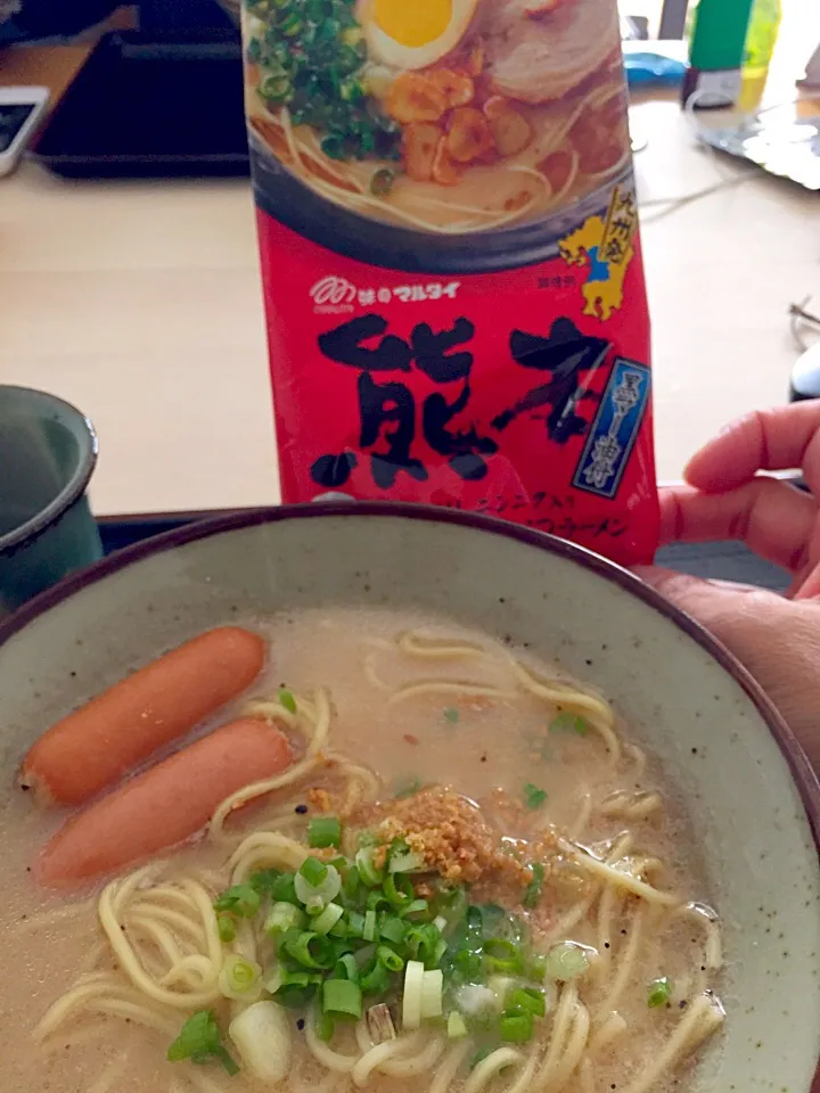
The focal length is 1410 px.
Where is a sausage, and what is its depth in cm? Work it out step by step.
Position in the image: (162, 804)
Edge pixels: (37, 879), (283, 733)
Size in the image = √((283 − 37)² + (879 − 733)²) = 286 px
True size ≈ 7.7 cm
Depth = focal length × true size / size in the image = 1410 × 7.7 / 286 = 38.0 cm
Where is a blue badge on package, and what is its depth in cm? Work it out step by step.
Position in the image: (614, 429)
Edge pixels: (592, 492), (636, 363)
Size in the image = √((636 − 592)² + (492 − 363)²) = 136 px
True size ≈ 4.1 cm
Depth = focal length × true size / size in the image = 1410 × 4.1 / 136 = 42.5 cm
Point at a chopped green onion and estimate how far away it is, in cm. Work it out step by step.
Position in the image: (201, 1042)
Edge pixels: (181, 1028), (238, 1067)
Size in the image = √((238 − 181)² + (1067 − 1028)²) = 69 px
True size ≈ 1.7 cm
Depth = focal length × true size / size in the image = 1410 × 1.7 / 69 = 34.7 cm
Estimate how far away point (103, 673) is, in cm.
39.9
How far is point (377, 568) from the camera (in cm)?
41.6
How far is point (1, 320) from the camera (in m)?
0.535
